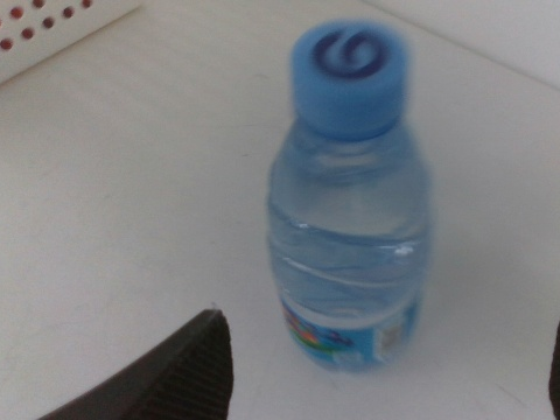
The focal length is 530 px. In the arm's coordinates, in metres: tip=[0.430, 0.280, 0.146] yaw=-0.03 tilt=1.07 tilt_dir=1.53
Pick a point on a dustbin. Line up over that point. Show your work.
Dustbin: pixel (43, 28)
Spot straight below the gripper: below the image
Error right in the image: about -0.233 m
Error up in the image: about 0.288 m
Image right, in the arm's axes = (cos(yaw), sin(yaw)) = (cos(-0.03), sin(-0.03)) = (1.000, -0.030)
Image up, in the arm's axes = (-sin(yaw), cos(yaw)) = (0.030, 1.000)
Move = error right * image right + error up * image up = -0.233 * (1.000, -0.030) + 0.288 * (0.030, 1.000) = (-0.224, 0.295) m
Target = tip + move = (0.430, 0.280) + (-0.224, 0.295) = (0.206, 0.575) m
Length of the move = sqrt((-0.224)^2 + 0.295^2) = 0.370 m
Lined up before the move (within 0.02 m)? 0.370 >= 0.02, so no
